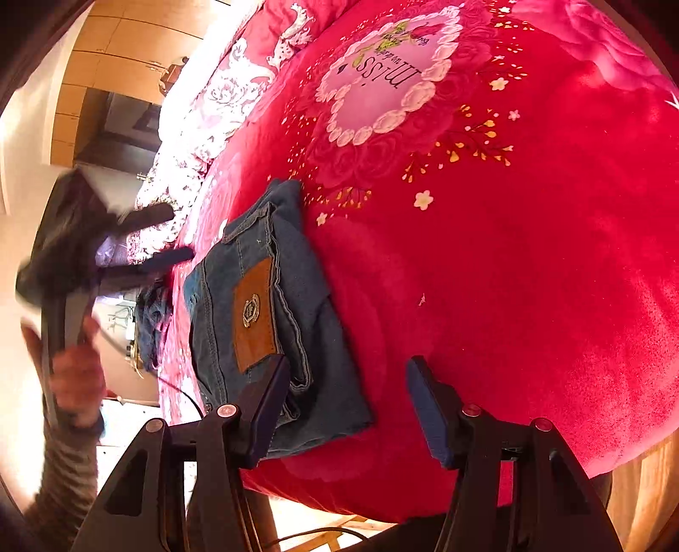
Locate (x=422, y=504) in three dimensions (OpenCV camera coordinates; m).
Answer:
(0.042, 0.117, 0.104)

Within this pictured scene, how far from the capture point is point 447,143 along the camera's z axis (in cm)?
13.0

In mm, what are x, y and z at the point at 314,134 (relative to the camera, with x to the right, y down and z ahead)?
(-34, -170, 242)

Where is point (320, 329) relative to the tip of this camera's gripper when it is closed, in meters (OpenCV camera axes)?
(-0.017, -0.014, 0.030)

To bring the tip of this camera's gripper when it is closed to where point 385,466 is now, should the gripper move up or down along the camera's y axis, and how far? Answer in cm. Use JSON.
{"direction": "down", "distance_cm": 6.4}

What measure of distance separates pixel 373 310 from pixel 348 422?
0.219 feet

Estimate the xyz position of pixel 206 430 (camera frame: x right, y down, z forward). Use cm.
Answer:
(-4.3, 4.2, 6.4)

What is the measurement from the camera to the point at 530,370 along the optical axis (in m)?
0.087

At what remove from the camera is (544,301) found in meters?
0.088

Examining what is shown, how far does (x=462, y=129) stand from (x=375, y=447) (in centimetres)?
19.6

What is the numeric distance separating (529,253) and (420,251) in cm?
5.8

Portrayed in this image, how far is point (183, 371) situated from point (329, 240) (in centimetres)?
48.9

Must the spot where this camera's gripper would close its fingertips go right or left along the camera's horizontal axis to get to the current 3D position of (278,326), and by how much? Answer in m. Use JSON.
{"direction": "left", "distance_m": 0.044}

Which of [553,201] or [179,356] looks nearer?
[553,201]

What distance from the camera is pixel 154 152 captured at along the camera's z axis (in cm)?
226.5

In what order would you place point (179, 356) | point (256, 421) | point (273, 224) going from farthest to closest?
1. point (179, 356)
2. point (273, 224)
3. point (256, 421)

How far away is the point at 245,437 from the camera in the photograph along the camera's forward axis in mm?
66

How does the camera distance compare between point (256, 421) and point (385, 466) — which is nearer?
point (256, 421)

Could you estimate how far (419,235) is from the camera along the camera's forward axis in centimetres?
13.8

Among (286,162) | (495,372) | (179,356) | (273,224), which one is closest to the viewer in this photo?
(495,372)

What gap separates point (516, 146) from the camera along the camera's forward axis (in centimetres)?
10.0

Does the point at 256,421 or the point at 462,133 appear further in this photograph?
the point at 462,133

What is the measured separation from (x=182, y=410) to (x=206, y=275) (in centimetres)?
42.1

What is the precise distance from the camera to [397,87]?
0.166 metres

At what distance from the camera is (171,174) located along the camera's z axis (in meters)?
0.589

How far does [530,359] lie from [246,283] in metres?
0.192

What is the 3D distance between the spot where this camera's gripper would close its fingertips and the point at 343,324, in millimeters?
40
